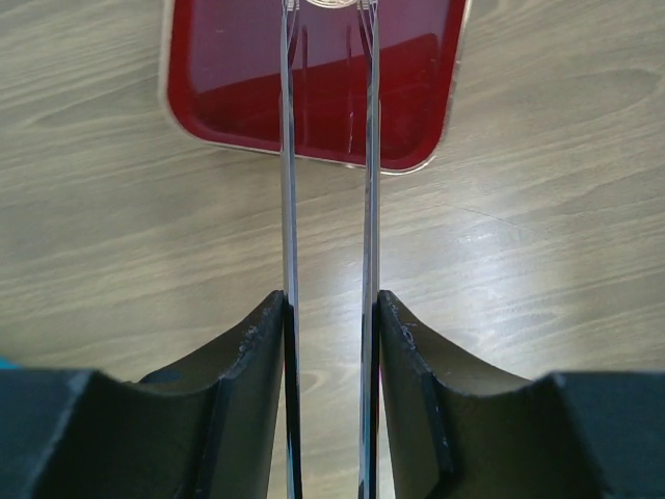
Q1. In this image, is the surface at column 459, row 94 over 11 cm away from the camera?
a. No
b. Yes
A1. b. Yes

